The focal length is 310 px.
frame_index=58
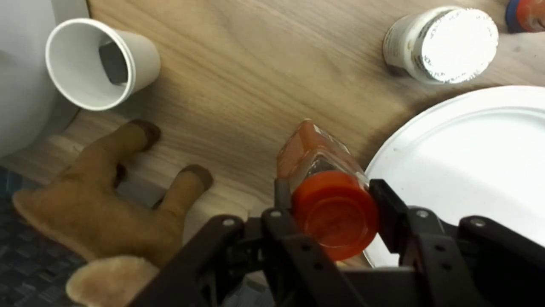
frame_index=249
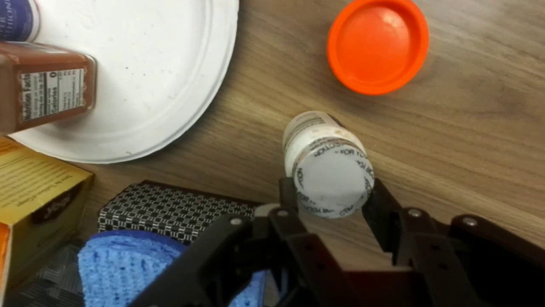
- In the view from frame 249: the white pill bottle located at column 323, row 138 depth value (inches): 6
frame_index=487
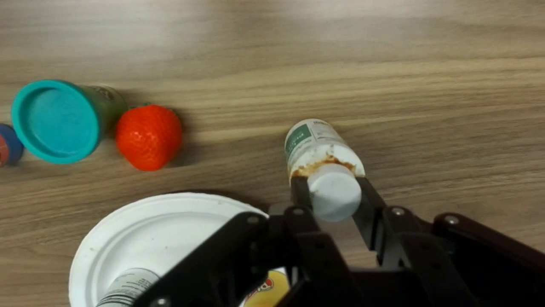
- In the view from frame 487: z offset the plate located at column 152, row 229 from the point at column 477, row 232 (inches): 6
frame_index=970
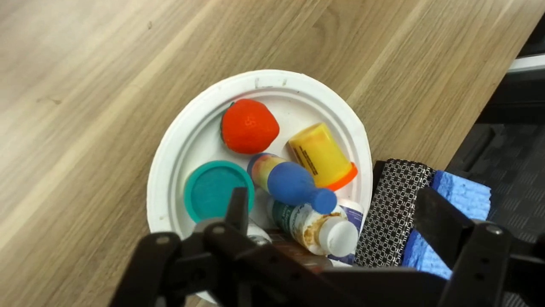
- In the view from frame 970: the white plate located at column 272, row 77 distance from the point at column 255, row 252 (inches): 8
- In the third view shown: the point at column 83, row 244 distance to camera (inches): 10
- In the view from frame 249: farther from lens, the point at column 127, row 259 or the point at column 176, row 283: point at column 127, row 259
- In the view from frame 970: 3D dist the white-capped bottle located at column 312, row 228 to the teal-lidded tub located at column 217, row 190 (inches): 3
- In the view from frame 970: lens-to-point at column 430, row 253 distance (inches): 11
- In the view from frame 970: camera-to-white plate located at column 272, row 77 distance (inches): 11
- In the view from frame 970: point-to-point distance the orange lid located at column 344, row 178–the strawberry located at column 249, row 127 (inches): 4
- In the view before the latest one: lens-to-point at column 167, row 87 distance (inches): 9
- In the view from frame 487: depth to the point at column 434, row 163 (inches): 10
